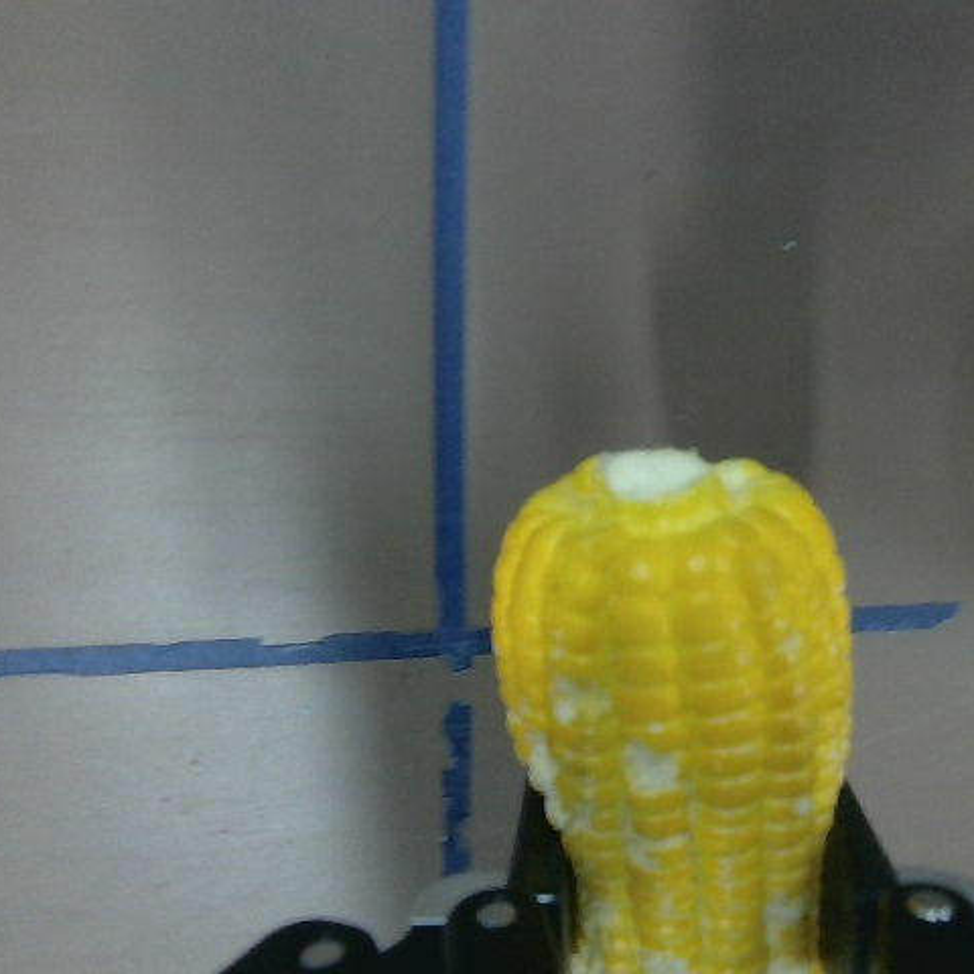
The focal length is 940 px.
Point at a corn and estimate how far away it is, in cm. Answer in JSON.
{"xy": [670, 609], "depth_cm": 11.4}
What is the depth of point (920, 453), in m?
0.334
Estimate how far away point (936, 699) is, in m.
0.357
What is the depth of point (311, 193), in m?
0.283
